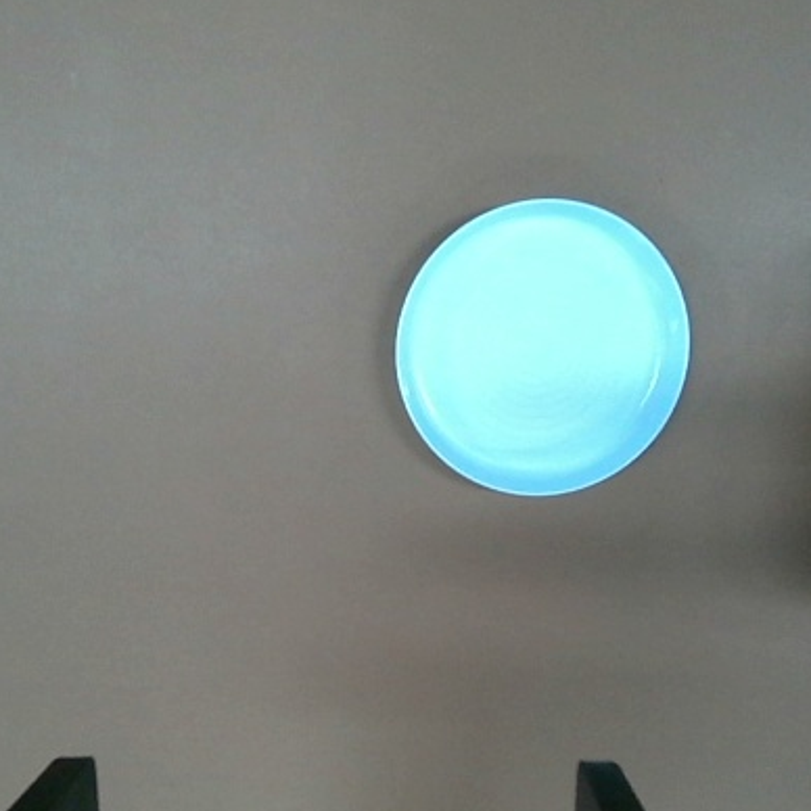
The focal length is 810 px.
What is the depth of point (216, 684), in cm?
58.7
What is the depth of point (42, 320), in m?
0.53
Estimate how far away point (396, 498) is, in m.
0.56
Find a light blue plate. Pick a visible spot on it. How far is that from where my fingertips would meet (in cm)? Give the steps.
Where the fingertips would meet: pixel (336, 806), depth ≈ 16.4 cm
Light blue plate: pixel (540, 350), depth ≈ 52.7 cm
Forward = object depth − fingertip depth = 52.7 − 16.4 = 36.3 cm
Right of the fingertips ≈ 11.0 cm
Down from the fingertips ≈ -16.0 cm
Distance = √(forward² + right² + down²) = √(36.3² + 11.0² + (-16.0)²) = 41.2 cm
